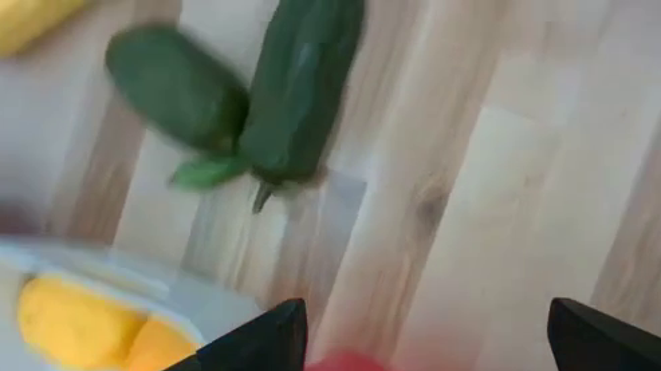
- from the fingertips, is the yellow vegetable @ [0, 26] under 12 cm away
(yes/no)
- no
